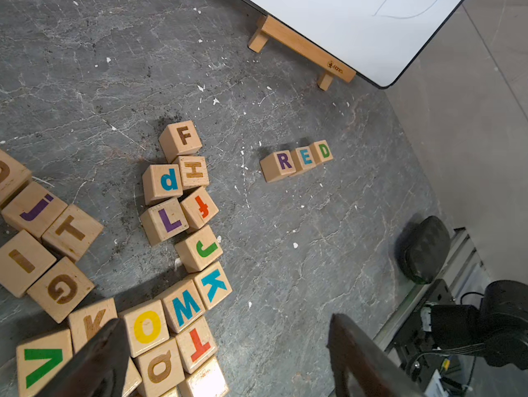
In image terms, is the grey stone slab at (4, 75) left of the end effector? yes
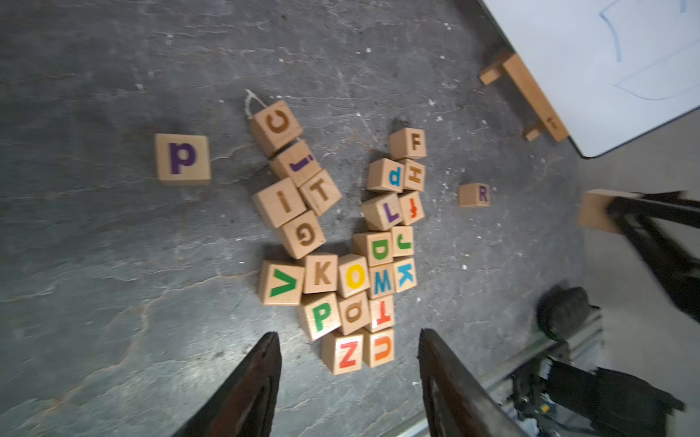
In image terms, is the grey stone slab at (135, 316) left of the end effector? yes
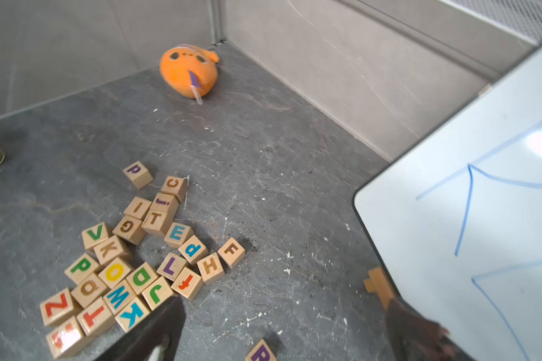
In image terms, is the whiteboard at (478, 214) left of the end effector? no
